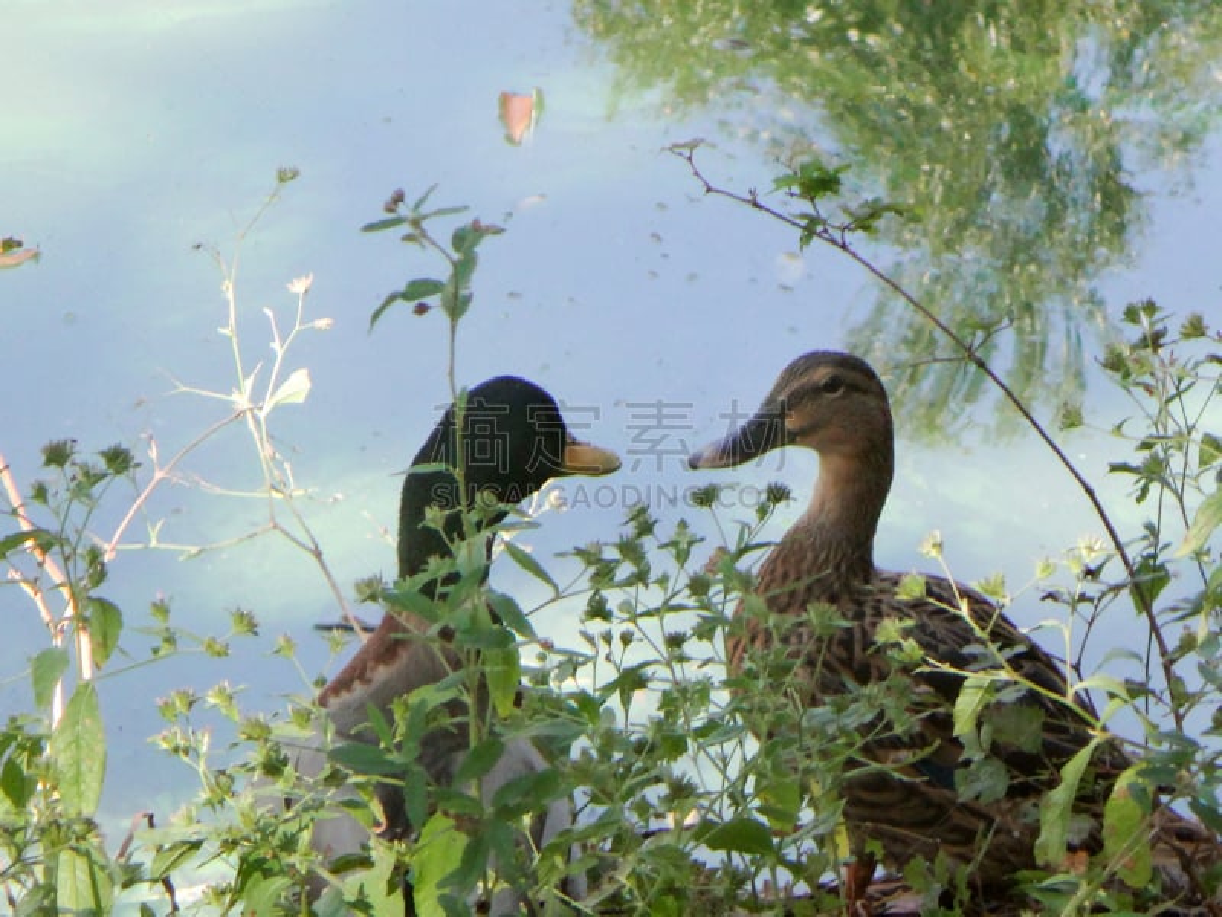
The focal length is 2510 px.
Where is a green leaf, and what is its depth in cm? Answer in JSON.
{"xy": [80, 752], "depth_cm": 114.8}
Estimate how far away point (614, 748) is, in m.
1.118
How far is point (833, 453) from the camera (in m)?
1.655
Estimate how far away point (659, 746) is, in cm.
115.1
